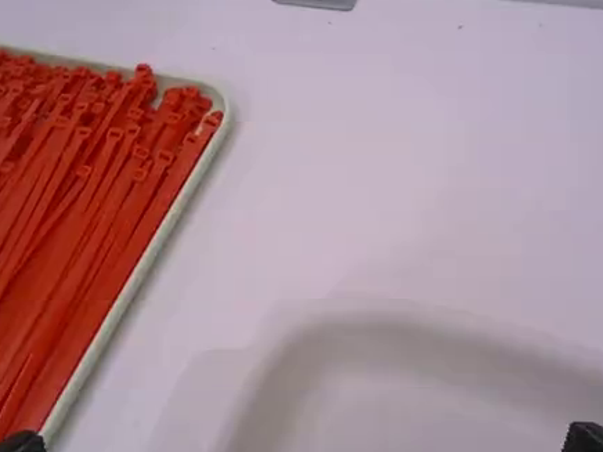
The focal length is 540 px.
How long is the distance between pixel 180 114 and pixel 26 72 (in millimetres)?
128

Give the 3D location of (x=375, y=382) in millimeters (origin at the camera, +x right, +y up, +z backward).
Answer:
(33, -70, -240)

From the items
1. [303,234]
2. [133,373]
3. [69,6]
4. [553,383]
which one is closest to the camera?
[553,383]

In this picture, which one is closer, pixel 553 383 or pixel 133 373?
pixel 553 383

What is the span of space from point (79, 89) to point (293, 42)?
5.84 inches

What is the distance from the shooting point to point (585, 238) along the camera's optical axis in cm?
27.1

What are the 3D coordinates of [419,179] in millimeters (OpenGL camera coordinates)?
(66, 26, -305)

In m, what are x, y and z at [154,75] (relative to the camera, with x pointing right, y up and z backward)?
(-0.097, 0.099, -0.364)

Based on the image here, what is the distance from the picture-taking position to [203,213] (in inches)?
12.23

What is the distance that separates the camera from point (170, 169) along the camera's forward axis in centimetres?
31.7

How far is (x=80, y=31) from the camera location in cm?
42.5

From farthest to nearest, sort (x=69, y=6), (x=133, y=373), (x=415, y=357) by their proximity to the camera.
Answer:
1. (x=69, y=6)
2. (x=133, y=373)
3. (x=415, y=357)

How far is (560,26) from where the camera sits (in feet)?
1.183

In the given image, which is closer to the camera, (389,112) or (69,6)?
(389,112)

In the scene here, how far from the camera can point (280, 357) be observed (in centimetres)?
21.9

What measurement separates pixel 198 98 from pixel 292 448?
0.224 metres

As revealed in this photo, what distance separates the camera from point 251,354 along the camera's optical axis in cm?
25.9

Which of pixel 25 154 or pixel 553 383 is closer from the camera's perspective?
pixel 553 383

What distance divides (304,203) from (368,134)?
0.061m

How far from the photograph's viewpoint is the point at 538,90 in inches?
13.03

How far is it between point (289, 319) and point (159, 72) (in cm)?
19.8

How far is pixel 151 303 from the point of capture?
0.282 meters

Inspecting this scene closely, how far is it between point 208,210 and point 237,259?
0.127 feet
